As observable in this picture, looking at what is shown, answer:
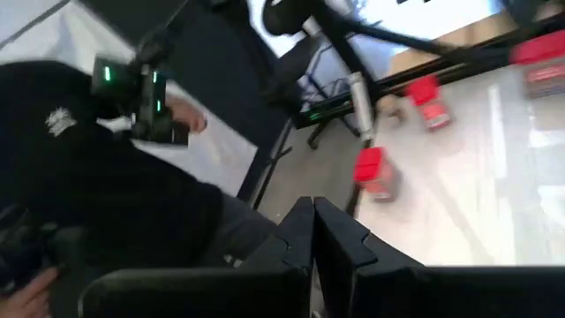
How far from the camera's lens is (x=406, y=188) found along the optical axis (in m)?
0.507

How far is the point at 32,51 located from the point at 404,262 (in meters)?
2.186

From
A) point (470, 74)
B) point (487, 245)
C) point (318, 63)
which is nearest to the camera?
point (487, 245)

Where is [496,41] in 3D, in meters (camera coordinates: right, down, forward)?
(0.406, -0.232, 0.554)

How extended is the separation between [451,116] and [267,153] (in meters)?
2.179

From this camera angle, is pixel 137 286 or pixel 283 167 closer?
pixel 137 286

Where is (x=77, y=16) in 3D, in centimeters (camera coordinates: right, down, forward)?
(-128.4, -87.1, 172.2)

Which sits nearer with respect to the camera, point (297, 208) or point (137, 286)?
point (137, 286)

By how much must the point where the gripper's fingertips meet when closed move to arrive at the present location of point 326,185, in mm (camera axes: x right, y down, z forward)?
(240, 154, 1793)

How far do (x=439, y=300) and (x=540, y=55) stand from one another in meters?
0.519

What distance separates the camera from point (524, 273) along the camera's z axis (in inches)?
1.38

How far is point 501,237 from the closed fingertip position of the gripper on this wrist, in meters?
0.382

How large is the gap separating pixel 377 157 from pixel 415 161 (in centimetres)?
9.8

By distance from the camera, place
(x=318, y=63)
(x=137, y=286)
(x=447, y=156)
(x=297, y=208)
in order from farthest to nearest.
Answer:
1. (x=318, y=63)
2. (x=447, y=156)
3. (x=297, y=208)
4. (x=137, y=286)

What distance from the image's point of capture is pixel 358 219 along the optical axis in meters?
0.535

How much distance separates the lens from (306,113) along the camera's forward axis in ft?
2.813

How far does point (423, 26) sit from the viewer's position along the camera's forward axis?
0.782 meters

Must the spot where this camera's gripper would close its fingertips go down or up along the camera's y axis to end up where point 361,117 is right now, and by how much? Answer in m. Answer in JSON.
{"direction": "up", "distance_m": 0.117}

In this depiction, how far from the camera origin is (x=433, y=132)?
54.1cm

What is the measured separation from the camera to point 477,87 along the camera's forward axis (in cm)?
53.9

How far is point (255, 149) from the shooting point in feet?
8.373

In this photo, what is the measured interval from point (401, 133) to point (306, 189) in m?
1.450

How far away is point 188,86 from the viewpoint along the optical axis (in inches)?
85.80

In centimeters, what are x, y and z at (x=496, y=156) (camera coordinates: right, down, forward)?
(32.0, -0.5, 43.6)

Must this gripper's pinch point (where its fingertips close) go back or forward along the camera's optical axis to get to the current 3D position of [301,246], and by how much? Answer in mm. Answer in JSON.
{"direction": "back", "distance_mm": 42}

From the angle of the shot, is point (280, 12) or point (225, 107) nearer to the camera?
point (280, 12)
